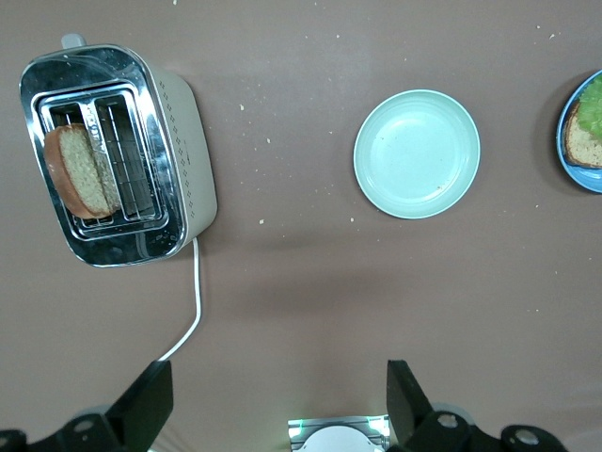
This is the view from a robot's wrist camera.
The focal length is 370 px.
1. how far left right up down to get on the toaster at (136, 108)
Measure in inches. A rough figure will do.
left: 7; up: 7
2. Identify whether the slice at (78, 169) is left or right of the gripper in the image.
left
3. From the camera, how far is the toaster at (136, 108) (inches)? A rough figure will do. Leave out the unit.
16
4. wrist camera: gripper needs up or down to point at the slice at (78, 169)?
up
5. How far does the hand have to reach forward to get level with the slice at (78, 169) (inches)? A rough figure will do. Leave out the unit.
9
